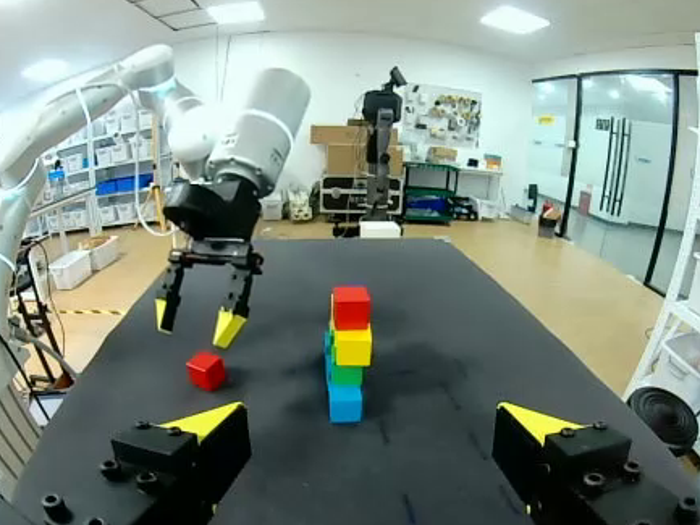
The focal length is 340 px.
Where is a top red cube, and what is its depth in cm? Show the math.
Position in the image: (350, 299)
Opposite edges: (351, 286), (351, 328)
Size in pixels = 328 - 286 = 42 px
True size ≈ 3.8 cm
Depth = focal length × true size / size in pixels = 340 × 3.8 / 42 = 30.8 cm
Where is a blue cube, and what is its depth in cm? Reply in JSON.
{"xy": [346, 398], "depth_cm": 30.7}
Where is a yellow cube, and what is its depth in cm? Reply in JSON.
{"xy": [353, 344], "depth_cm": 29.4}
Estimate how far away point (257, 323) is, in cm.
46.9
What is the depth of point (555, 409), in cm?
33.4
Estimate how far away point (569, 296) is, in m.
2.460
